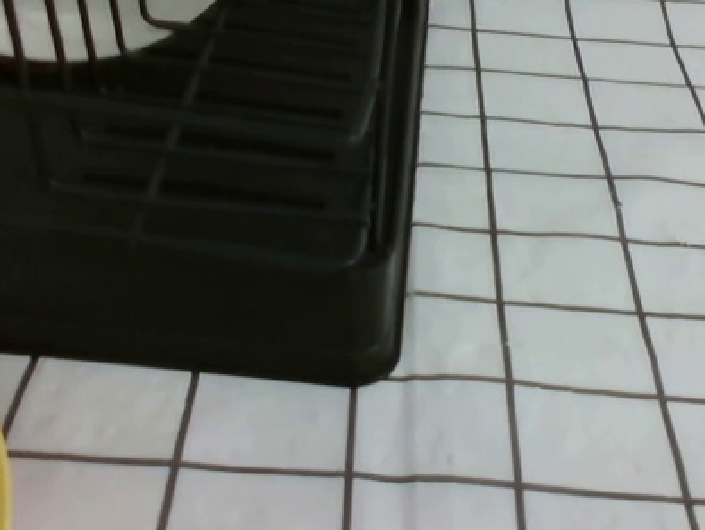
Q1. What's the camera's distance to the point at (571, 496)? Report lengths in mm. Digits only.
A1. 336

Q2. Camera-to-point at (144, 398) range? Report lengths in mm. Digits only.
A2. 355

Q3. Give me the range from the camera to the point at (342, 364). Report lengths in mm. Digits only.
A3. 359

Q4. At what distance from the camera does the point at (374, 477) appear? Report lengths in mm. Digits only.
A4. 337

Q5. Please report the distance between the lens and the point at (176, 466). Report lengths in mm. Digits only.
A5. 335

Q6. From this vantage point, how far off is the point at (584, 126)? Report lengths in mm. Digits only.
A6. 497

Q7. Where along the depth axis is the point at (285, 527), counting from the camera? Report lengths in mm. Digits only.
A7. 321

